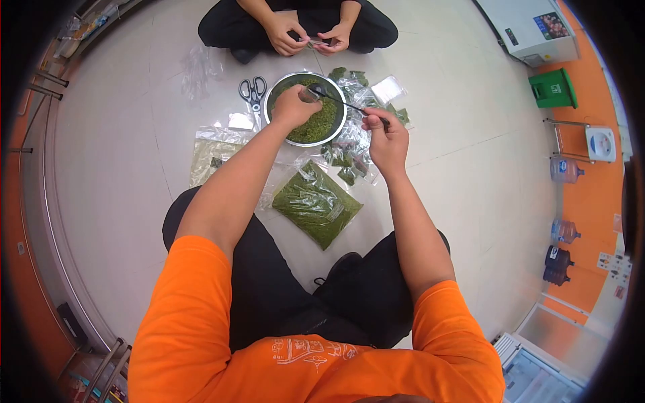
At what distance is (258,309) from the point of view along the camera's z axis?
1.118 feet

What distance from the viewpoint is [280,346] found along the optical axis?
0.23m

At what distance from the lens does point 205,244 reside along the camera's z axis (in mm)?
219

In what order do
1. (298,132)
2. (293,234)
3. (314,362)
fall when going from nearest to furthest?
(314,362) < (298,132) < (293,234)

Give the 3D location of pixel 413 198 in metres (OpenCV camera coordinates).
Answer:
(0.167, -0.019, 0.356)

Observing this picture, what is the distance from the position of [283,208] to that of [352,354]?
0.42m

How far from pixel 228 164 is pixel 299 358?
0.948 ft

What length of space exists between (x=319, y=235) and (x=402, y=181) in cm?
32.3

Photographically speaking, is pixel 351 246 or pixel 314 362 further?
pixel 351 246

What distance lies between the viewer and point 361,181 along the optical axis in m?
0.66

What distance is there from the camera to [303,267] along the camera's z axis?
2.136 ft

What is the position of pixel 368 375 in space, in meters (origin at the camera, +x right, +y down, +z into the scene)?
(0.055, 0.198, 0.183)

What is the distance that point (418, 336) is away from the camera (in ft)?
0.87

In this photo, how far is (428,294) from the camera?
298 mm

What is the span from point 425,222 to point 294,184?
377mm

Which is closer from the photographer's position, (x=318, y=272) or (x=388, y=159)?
(x=388, y=159)

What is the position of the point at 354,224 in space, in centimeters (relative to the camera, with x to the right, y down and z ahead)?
(10.5, 5.3, 67.5)

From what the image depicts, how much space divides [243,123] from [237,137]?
4.6cm

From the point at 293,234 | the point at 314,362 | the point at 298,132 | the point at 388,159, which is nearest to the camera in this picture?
the point at 314,362

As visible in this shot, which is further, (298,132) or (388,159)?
(298,132)

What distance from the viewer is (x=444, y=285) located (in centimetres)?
29.0

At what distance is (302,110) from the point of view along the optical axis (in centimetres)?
38.0

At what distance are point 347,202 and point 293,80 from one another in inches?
16.19
